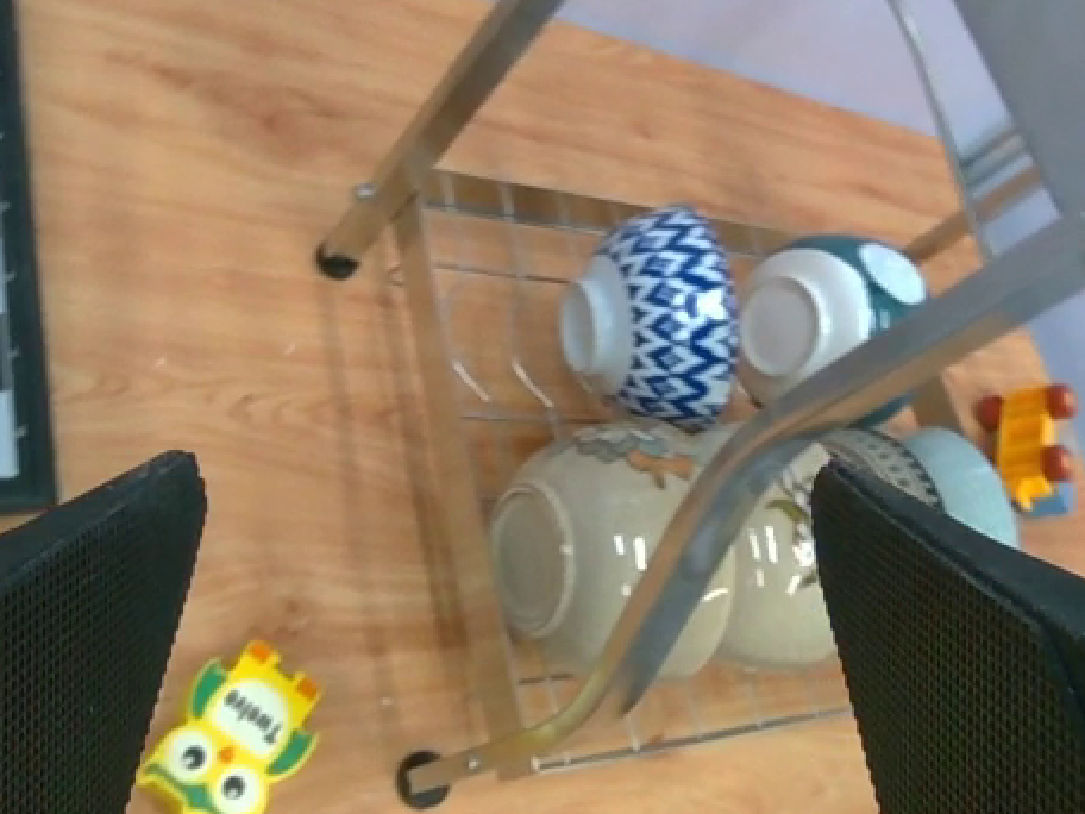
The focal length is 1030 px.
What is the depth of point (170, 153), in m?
0.526
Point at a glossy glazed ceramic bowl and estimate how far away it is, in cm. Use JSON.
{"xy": [646, 312], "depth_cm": 47.5}
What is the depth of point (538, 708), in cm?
47.4
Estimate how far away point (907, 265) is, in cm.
55.1
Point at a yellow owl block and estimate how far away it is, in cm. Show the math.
Position in the image: (239, 746)
Edges: (189, 705), (285, 776)
Size in pixels = √((285 - 189)² + (776 - 705)²) = 119 px
Physical size ≈ 4.6 cm
Distance = focal length · physical size / size in pixels = 1030 · 4.6 / 119 = 39.8 cm
